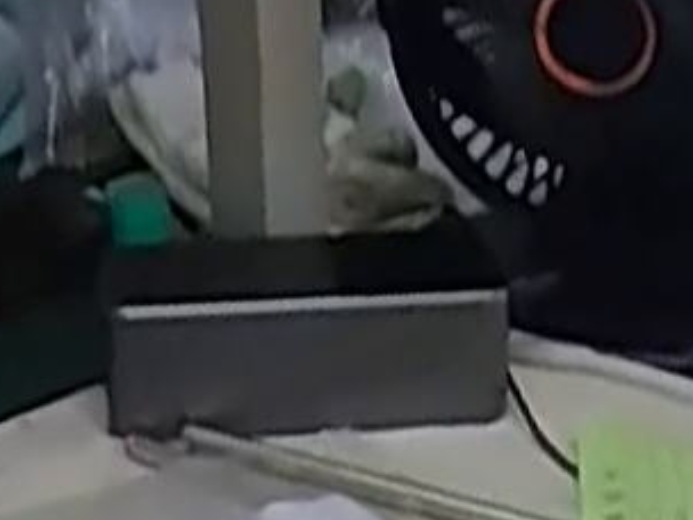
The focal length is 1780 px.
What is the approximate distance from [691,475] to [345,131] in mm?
307

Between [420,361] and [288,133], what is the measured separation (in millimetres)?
98

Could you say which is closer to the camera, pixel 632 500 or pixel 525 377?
pixel 632 500

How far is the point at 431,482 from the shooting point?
554 millimetres

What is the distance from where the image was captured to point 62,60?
0.811 metres

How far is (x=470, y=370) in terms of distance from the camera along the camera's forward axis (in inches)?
23.17

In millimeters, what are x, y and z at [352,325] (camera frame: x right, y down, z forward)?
(2, 21, 580)

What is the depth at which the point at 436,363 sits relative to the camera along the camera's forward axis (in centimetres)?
58.9

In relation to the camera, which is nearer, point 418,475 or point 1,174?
point 418,475

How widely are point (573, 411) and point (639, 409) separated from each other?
2.2 cm

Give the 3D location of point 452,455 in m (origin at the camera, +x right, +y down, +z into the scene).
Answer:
(0.033, 0.062, 0.573)

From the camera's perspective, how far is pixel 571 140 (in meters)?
0.613

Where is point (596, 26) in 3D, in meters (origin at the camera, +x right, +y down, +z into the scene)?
(0.081, -0.077, 0.592)

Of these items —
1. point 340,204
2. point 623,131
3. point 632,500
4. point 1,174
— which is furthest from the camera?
point 1,174

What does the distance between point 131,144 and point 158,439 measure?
25.3 centimetres

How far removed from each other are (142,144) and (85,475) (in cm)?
27.6

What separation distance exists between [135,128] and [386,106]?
117 mm

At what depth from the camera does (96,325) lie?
24.21 inches

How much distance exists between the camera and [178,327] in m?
0.566

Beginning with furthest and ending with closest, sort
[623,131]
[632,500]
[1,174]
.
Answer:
[1,174] > [623,131] > [632,500]

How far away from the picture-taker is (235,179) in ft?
2.054

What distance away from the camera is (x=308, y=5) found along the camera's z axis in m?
0.623

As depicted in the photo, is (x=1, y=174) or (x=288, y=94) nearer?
(x=288, y=94)
